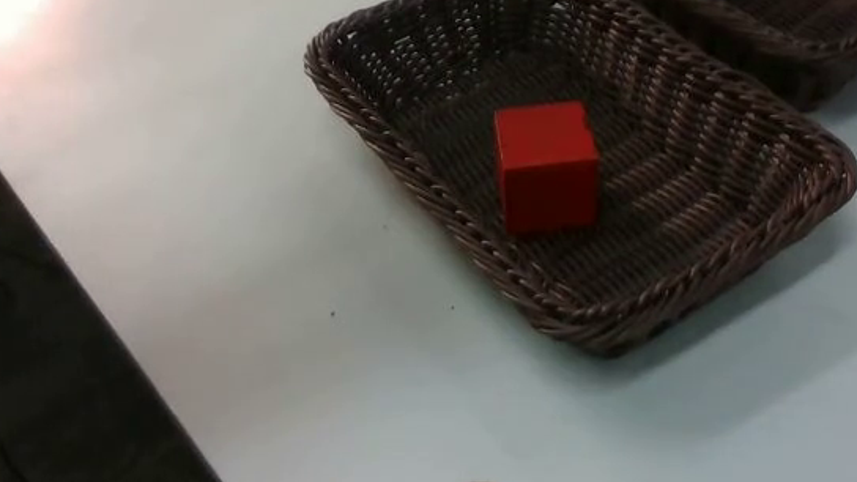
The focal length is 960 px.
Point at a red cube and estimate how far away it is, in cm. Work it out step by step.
Pixel: (549, 159)
Endpoints: (541, 106), (555, 230)
Size in the image = √((555 - 541)² + (230 - 106)²) = 125 px
Real size ≈ 6.8 cm
Distance = focal length × real size / size in the image = 960 × 6.8 / 125 = 52.2 cm
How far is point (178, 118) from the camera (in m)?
0.637
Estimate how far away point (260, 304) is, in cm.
52.3
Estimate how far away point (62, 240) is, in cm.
56.6
